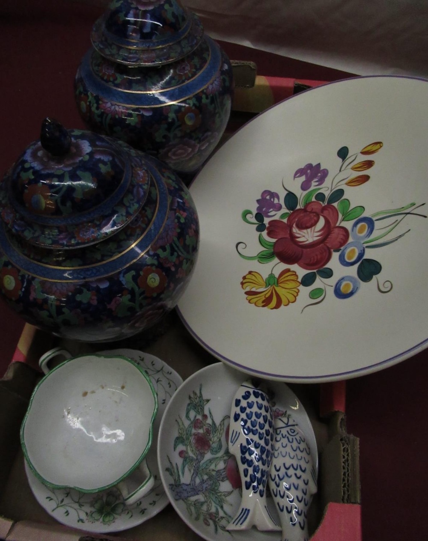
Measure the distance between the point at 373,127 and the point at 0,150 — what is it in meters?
0.87

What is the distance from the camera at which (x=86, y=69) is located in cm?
62

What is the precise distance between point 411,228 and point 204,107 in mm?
326

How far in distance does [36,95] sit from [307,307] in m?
1.00

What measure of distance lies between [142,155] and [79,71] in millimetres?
217

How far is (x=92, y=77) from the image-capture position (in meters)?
0.60

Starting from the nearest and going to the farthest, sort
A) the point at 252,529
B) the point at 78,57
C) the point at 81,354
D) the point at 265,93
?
the point at 252,529
the point at 81,354
the point at 265,93
the point at 78,57

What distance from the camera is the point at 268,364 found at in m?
0.57

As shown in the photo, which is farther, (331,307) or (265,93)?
(265,93)

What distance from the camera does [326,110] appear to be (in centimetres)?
75

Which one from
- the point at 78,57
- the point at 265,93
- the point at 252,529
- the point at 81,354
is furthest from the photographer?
the point at 78,57

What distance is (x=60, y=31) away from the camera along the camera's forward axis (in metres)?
1.38

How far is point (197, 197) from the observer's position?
0.76 m

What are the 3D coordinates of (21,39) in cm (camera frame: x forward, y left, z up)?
(135, 57, 69)

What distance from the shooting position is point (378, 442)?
782 mm

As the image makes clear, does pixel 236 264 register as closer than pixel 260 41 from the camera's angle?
Yes

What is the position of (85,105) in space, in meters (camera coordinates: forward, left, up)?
(0.61, 0.17, 0.22)

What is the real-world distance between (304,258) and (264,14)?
0.92 meters

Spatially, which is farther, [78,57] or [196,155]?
[78,57]

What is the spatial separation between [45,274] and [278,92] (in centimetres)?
60

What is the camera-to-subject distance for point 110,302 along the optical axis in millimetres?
458

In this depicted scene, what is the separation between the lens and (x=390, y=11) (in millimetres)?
1116

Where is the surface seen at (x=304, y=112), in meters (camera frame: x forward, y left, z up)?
(0.77, -0.15, 0.27)
